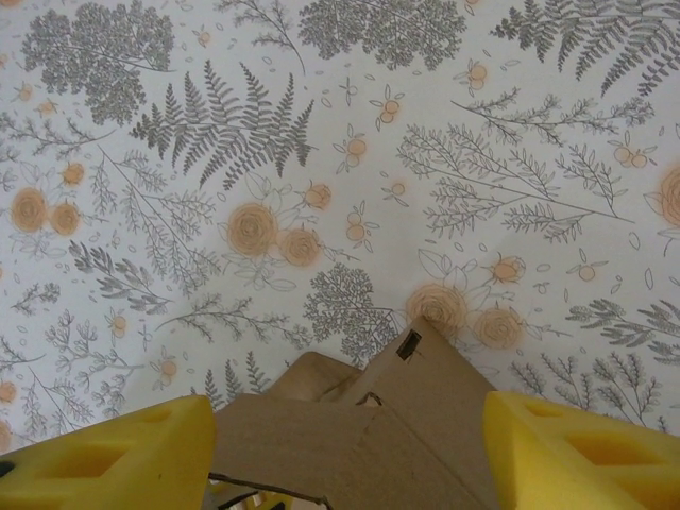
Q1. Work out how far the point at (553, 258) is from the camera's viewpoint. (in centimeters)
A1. 26.5 centimeters.

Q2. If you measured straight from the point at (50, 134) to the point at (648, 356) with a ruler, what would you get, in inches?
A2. 19.2 inches.

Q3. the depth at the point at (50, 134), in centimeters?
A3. 36.1 centimeters.

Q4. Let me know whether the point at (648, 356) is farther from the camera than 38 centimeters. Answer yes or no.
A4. No.

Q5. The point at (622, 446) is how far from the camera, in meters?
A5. 0.070 meters.

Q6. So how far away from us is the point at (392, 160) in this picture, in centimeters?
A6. 29.1 centimeters.

